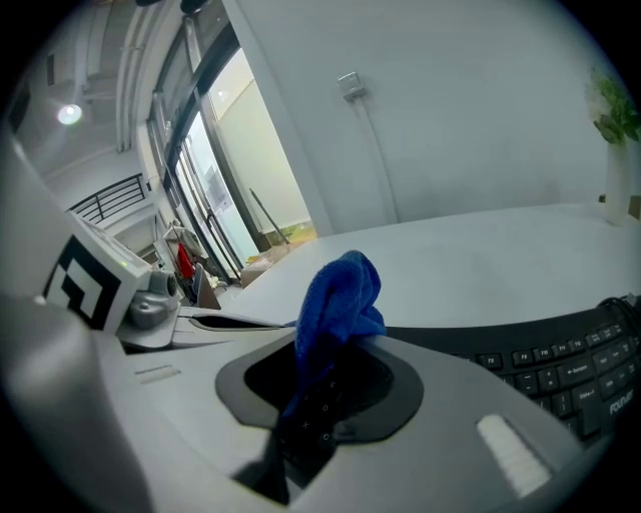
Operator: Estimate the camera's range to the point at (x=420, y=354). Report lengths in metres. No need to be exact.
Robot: Approximately 0.06 metres.
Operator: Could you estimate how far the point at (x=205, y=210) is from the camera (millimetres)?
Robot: Approximately 1674 millimetres.
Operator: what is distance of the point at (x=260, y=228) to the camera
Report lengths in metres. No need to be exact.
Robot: Approximately 1.41 metres.
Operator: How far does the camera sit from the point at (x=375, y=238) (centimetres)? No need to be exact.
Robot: Approximately 40 centimetres.
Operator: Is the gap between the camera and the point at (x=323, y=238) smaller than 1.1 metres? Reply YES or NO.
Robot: YES.
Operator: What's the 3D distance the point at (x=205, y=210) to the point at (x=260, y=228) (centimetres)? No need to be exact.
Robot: Approximately 103 centimetres.
